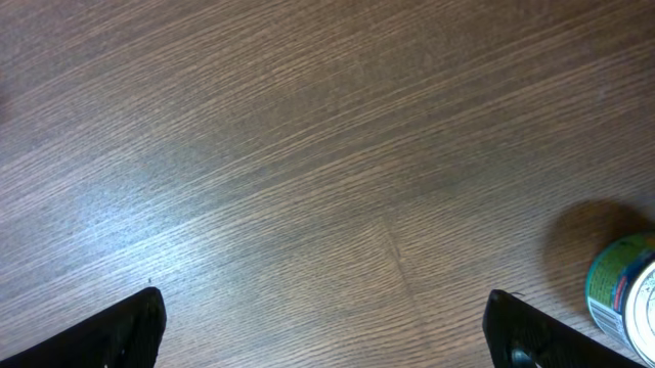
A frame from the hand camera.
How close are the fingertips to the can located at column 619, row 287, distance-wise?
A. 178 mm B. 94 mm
A
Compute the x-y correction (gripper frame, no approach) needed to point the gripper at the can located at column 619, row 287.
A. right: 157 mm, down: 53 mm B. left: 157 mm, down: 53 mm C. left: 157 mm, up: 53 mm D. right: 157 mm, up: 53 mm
A
